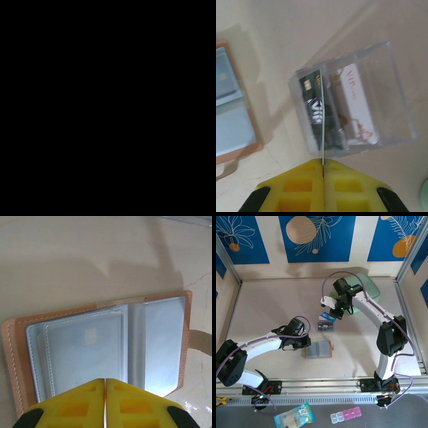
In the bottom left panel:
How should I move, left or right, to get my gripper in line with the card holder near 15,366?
Left.
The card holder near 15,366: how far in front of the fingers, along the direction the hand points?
1.7 cm.
